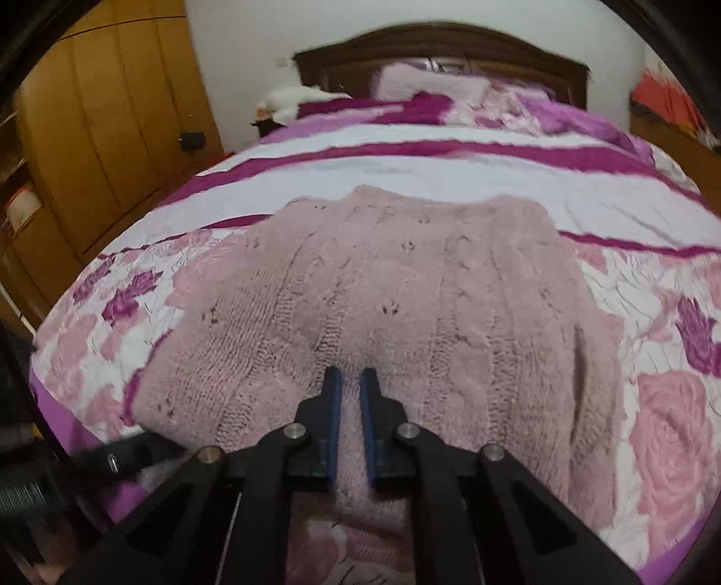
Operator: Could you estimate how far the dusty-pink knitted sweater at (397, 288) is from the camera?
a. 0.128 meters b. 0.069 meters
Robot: a
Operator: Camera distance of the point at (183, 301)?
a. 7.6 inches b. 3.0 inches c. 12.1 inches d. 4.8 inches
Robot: a
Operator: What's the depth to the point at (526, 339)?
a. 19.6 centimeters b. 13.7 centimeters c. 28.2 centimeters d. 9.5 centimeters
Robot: d
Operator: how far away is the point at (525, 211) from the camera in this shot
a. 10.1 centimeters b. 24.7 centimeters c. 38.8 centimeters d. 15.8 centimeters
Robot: d
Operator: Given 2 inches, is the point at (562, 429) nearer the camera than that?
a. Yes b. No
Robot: b
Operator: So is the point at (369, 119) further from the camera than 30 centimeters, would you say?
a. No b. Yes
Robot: b
